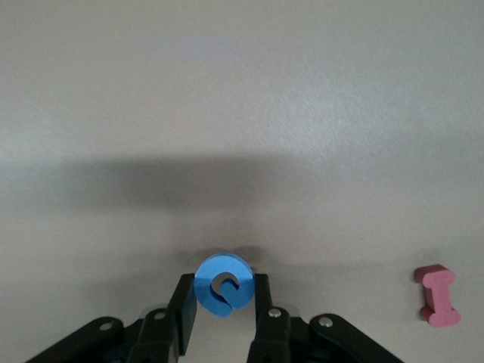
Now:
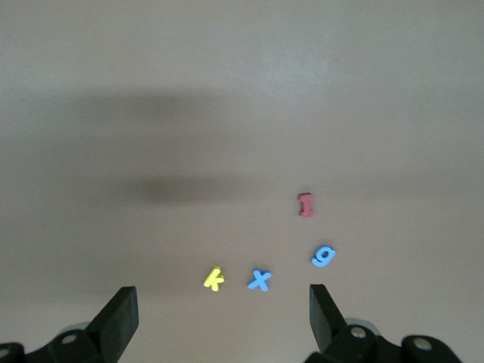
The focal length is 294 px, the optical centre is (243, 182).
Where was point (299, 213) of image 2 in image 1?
[422, 315]
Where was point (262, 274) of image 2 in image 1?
out of view
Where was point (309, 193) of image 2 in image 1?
[442, 268]
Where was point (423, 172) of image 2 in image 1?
out of view
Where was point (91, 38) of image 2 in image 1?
out of view
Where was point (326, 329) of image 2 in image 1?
on the gripper
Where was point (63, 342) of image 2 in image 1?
on the gripper
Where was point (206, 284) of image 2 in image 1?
out of view
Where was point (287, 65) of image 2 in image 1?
out of view
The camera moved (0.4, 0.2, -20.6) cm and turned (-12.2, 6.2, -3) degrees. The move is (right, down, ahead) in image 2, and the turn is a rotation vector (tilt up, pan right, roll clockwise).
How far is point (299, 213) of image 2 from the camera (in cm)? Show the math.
Match in image 1: (422, 315)
Lens distortion: small
With the camera's turn undone = (422, 315) rotated by (12.2, -6.2, 3) degrees = (366, 247)
Disparity in x = 366 - 299 = 67 px
Pixels from centre = 366 - 243 = 123 px
Depth = (focal length · move right - pixels from centre · move ahead) / disparity = (294 · 0.4 - 123 · (-20.6)) / 67 = (117.6 - (-2533.8)) / 67 = 2651.4 / 67 = 39.6 cm
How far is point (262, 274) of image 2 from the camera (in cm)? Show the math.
Match in image 1: out of view, so can't triangulate
Depth ≈ 41.7 cm
